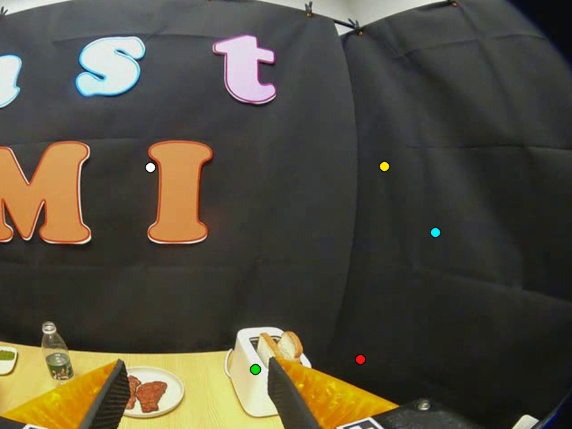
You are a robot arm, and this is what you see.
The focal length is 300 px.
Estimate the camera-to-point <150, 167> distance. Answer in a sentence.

The camera is separated from point <150, 167> by 67.2 centimeters.

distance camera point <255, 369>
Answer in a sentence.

Along the camera's viewing axis, point <255, 369> is 47.3 centimeters out.

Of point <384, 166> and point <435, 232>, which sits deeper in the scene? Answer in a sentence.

Out of point <384, 166> and point <435, 232>, the one further from the camera is point <384, 166>.

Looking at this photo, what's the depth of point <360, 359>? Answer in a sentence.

The depth of point <360, 359> is 79.5 centimeters.

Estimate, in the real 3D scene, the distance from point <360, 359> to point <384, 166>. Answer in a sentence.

The 3D distance between point <360, 359> and point <384, 166> comes to 66.6 centimeters.

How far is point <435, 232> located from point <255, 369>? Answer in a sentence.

The 3D distance between point <435, 232> and point <255, 369> comes to 57.5 centimeters.

